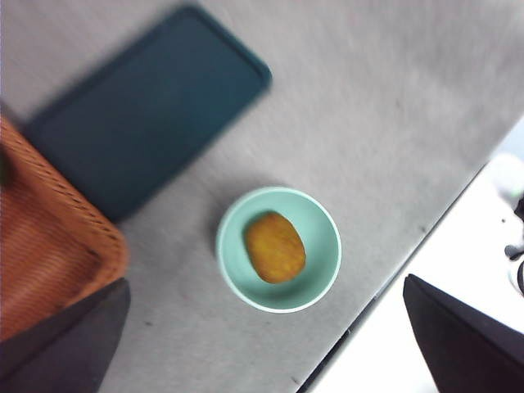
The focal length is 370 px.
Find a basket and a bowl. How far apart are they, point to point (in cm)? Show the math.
Basket: pixel (62, 251), depth ≈ 38.4 cm
Bowl: pixel (293, 295), depth ≈ 37.2 cm
Difference across the image ≈ 24.0 cm
Depth difference = 38.4 - 37.2 = 1.2 cm
Distance = √(difference across the image² + depth difference²) = √(24.0² + 1.2²) = 24.0 cm
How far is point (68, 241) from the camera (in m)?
0.387
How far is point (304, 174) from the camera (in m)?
0.444
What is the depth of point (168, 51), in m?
0.469
